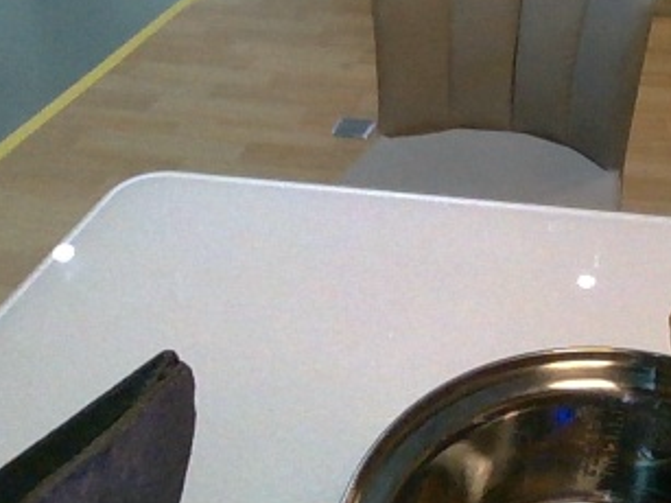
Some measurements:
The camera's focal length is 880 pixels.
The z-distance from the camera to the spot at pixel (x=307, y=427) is 23.6 inches.
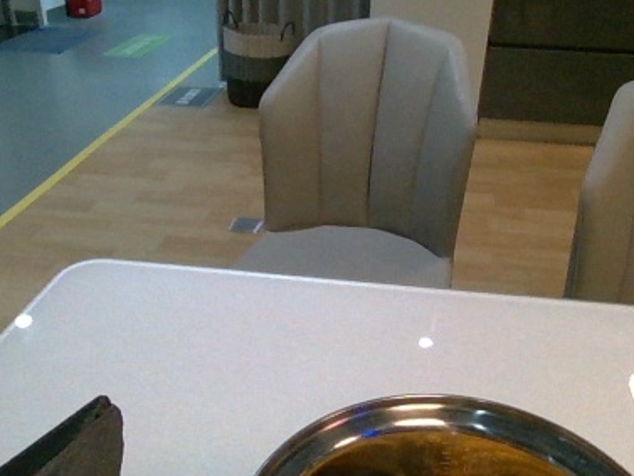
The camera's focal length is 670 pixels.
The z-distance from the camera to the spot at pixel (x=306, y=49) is 60.1 inches.
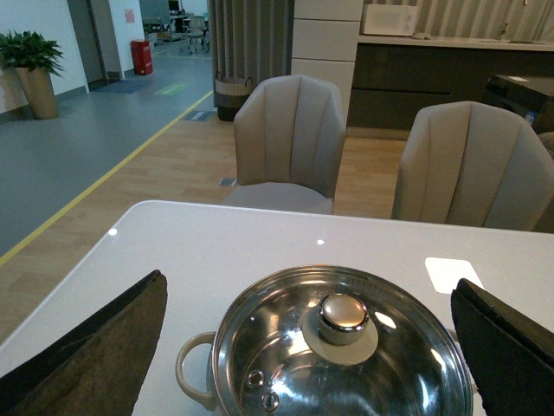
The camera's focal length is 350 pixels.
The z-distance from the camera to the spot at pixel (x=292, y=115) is 59.6 inches.
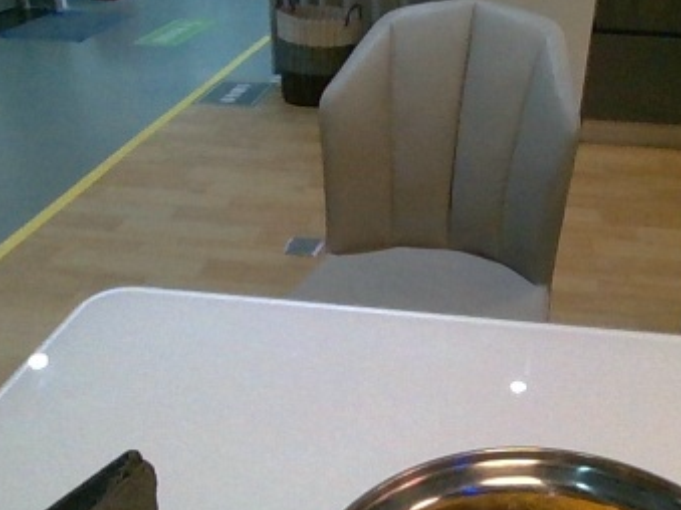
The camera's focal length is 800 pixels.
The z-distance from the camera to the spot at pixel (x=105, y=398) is 28.1 inches.
